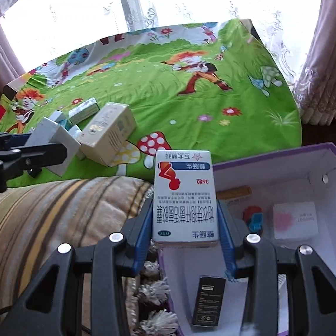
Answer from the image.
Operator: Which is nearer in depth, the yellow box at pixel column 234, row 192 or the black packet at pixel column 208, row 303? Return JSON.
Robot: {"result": "black packet"}
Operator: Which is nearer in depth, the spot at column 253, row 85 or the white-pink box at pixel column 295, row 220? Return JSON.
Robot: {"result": "white-pink box at pixel column 295, row 220"}
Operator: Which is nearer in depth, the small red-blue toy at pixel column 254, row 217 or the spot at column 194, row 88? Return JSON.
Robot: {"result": "small red-blue toy at pixel column 254, row 217"}
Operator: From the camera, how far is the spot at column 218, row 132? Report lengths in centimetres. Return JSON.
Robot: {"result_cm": 27.9}
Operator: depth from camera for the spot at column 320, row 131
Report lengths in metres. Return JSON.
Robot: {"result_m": 0.886}
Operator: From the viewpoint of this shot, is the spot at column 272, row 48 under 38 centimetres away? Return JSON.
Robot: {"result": false}
